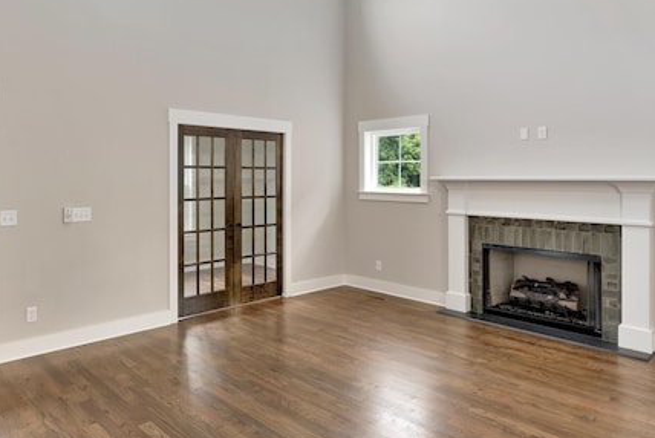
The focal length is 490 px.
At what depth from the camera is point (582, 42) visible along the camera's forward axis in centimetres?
469

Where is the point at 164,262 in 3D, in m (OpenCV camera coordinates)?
(-1.62, 0.43, 4.70)

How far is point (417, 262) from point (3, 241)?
434 cm

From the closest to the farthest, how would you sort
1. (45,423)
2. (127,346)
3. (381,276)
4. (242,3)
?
1. (45,423)
2. (127,346)
3. (242,3)
4. (381,276)

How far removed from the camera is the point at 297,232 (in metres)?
6.12

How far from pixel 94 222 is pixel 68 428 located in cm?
189

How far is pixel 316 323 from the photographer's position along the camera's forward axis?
16.4 feet

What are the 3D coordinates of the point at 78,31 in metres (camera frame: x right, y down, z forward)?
(-2.15, -1.62, 3.87)

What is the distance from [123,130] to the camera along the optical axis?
4.26 meters

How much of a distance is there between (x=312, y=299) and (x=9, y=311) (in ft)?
10.8

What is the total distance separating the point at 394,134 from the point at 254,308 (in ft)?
9.03

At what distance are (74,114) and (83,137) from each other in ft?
0.69

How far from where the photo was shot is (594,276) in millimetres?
4869

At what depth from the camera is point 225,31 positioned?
199 inches

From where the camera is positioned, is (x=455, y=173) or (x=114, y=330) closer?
(x=114, y=330)

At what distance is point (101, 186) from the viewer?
4154 mm

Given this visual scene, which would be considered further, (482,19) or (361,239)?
(361,239)

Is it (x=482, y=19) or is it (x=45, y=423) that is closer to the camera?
(x=45, y=423)

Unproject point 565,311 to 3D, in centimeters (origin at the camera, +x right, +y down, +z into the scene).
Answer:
(224, 86, 508)

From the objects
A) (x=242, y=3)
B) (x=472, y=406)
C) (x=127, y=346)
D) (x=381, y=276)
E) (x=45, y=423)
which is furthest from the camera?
(x=381, y=276)

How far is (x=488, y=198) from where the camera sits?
17.4 ft

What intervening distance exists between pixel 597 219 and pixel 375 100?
282 centimetres

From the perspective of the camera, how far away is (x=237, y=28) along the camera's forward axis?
5.17 meters
